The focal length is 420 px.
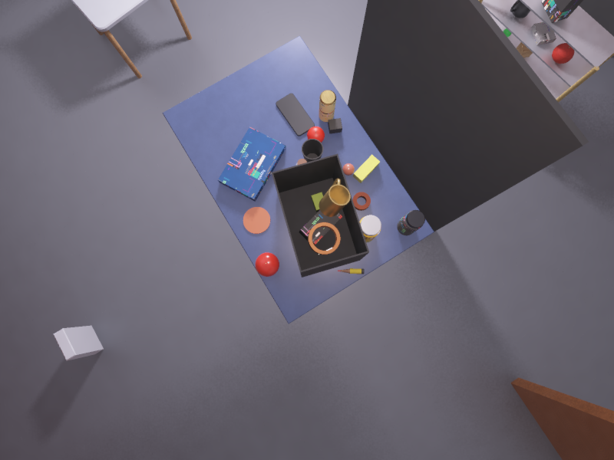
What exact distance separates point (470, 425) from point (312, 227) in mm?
1543

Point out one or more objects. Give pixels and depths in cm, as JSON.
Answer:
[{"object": "block", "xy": [366, 169], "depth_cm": 140.2}, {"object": "jar", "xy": [371, 227], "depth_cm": 125.5}]

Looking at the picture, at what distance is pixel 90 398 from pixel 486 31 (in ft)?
7.787

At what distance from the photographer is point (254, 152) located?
1416 mm

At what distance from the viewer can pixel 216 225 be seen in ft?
7.618

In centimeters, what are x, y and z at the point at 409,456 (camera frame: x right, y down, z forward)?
(51.6, 114.2, 210.9)

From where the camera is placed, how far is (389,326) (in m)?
2.220

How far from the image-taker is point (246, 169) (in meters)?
1.406

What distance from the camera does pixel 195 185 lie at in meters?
2.363

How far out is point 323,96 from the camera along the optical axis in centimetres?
133.8

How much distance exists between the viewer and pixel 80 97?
2.459m

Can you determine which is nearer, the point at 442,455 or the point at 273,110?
the point at 273,110

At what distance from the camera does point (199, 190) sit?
2.357 m

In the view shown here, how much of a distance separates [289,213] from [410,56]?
2.424ft

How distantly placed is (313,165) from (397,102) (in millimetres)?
796

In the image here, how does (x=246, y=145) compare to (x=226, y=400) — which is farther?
(x=226, y=400)

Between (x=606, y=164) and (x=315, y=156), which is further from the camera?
(x=606, y=164)

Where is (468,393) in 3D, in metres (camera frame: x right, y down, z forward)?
(0.833, 0.845, 2.160)
